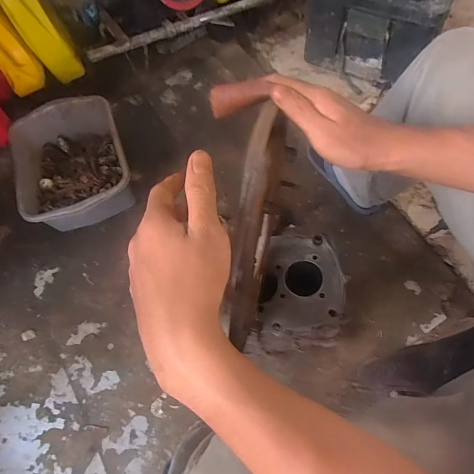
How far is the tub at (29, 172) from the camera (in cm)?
87.5
